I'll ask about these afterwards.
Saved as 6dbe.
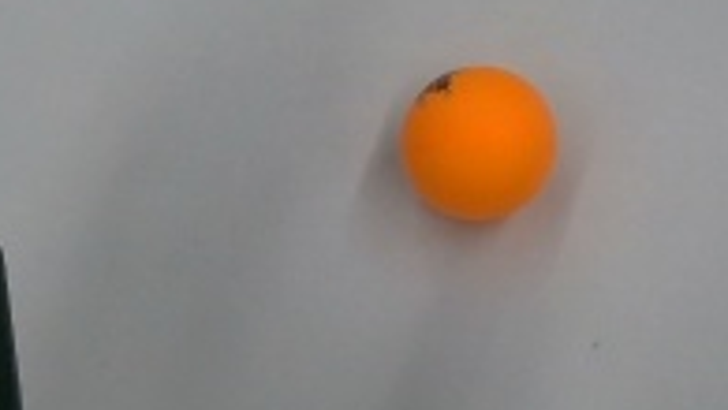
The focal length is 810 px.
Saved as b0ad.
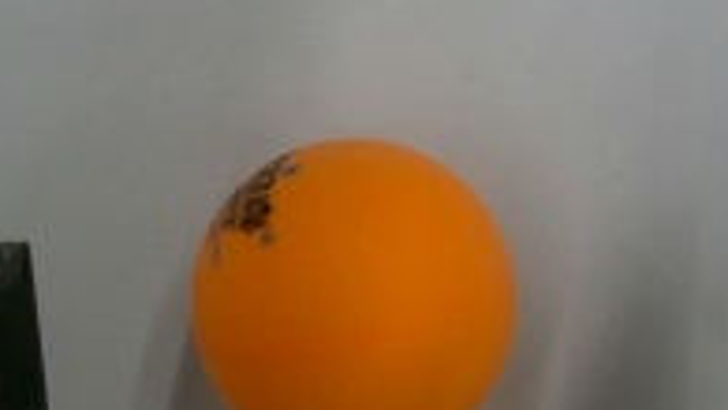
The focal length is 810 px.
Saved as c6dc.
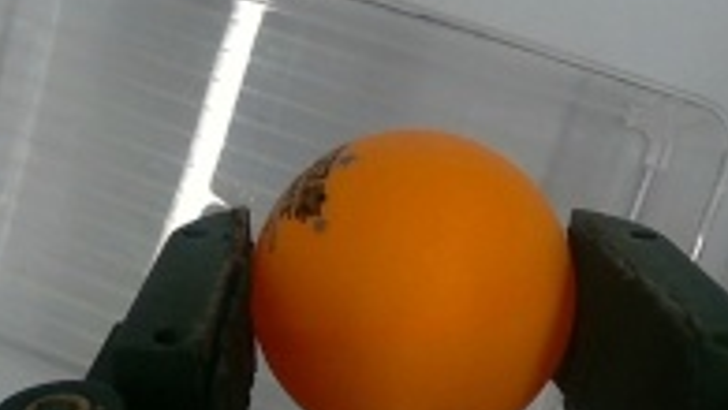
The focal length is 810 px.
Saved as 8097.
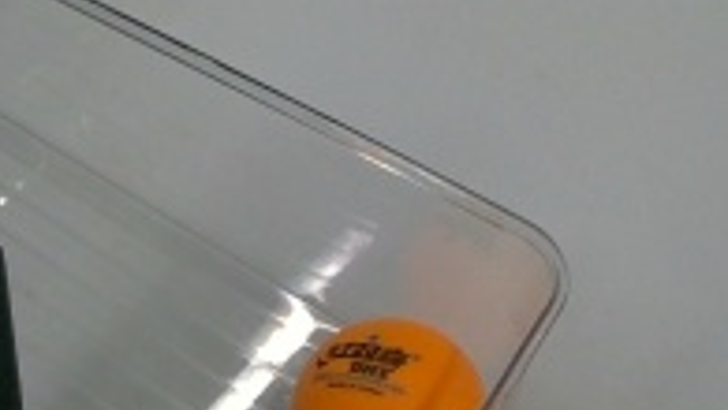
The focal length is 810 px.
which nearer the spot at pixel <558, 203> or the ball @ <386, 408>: the ball @ <386, 408>
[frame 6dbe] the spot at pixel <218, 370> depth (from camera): 231 millimeters
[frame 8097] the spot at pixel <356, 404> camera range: 148 millimeters
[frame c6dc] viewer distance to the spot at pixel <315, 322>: 78 millimeters
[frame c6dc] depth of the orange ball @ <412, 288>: 75 millimeters
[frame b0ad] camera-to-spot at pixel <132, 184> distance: 132 millimeters
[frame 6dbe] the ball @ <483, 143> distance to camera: 200 millimeters
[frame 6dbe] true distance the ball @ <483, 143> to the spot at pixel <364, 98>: 60 millimeters
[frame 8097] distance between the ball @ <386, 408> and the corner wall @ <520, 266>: 36 millimeters
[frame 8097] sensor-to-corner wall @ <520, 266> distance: 138 millimeters
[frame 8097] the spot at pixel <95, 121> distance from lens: 256 millimeters
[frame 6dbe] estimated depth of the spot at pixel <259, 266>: 239 millimeters
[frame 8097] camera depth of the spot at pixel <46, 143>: 250 millimeters
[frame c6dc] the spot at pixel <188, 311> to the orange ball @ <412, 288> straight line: 21 millimeters
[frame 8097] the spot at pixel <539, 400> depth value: 199 millimeters
